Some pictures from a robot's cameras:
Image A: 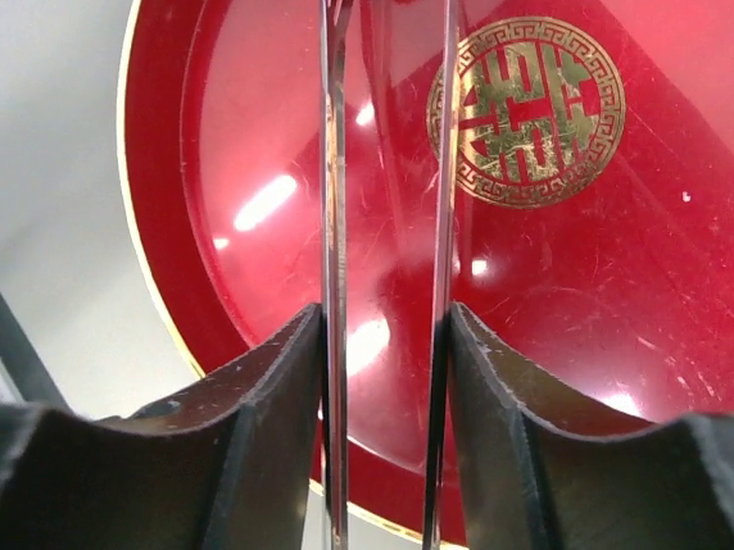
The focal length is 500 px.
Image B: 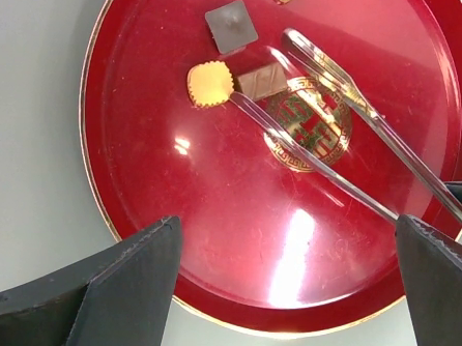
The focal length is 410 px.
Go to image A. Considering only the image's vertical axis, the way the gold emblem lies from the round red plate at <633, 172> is up.
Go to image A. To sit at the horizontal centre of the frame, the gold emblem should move left.
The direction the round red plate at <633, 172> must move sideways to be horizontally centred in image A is left.
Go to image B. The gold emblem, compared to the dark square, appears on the right side in the image.
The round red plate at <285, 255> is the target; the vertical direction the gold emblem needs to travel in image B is down.
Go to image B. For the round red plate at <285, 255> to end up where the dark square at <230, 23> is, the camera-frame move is 3.5 centimeters to the left, 15.6 centimeters up and 4.7 centimeters back.
